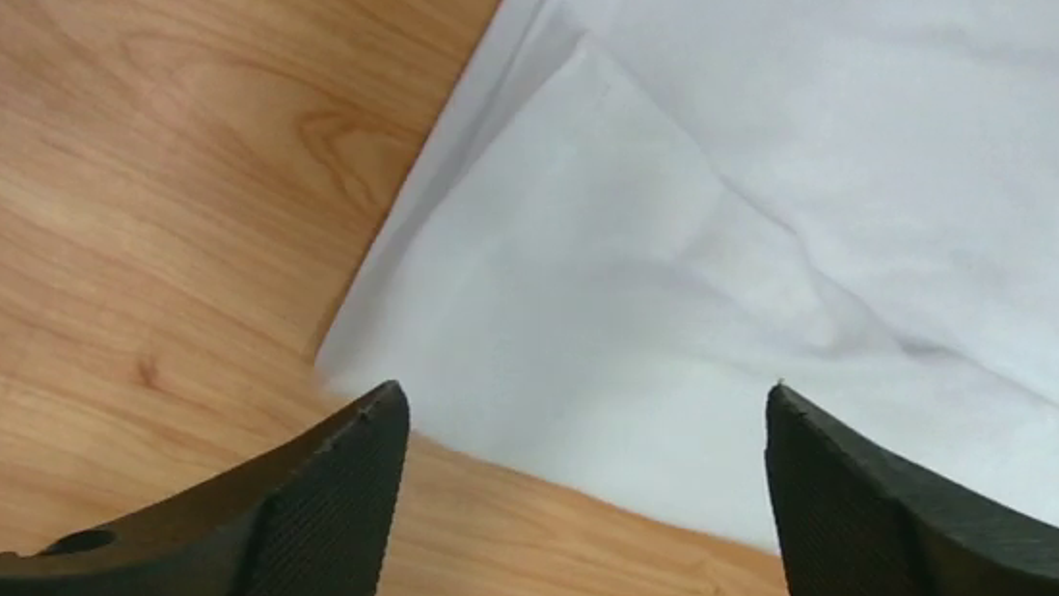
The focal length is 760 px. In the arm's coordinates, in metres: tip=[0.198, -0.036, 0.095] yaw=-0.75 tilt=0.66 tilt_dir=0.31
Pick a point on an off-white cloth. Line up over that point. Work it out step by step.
Off-white cloth: pixel (832, 122)
Spot straight below the gripper: (484, 291)
Error right in the image ≈ 0.121 m
Error up in the image ≈ 0.048 m
Image right, in the arm's axes = (cos(yaw), sin(yaw)) = (cos(-0.75), sin(-0.75)) = (0.732, -0.682)
Image up, in the arm's axes = (-sin(yaw), cos(yaw)) = (0.682, 0.732)
Move = error right · image right + error up · image up = 0.121 · (0.732, -0.682) + 0.048 · (0.682, 0.732) = (0.121, -0.047) m
Target = tip + move = (0.198, -0.036) + (0.121, -0.047) = (0.319, -0.083) m
Distance to move = √(0.121² + (-0.047)²) = 0.130 m
Lined up to begin with (within 0.02 m)? 0.130 ≥ 0.02, so no
